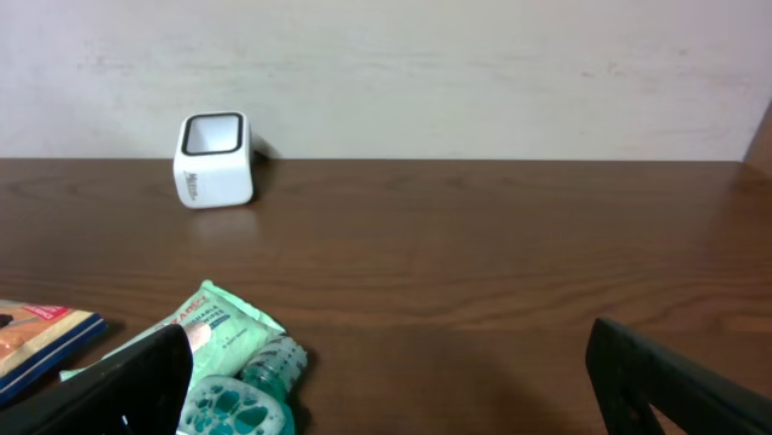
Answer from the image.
Question: In the camera's view, which direction should the gripper travel to get farther from the green packet seen at [229, 328], left or right?
(1) right
(2) left
Answer: 1

Question: Does the right half of the photo contain less or more of the green packet seen at [229, 328] than the left half?
(1) more
(2) less
Answer: 2

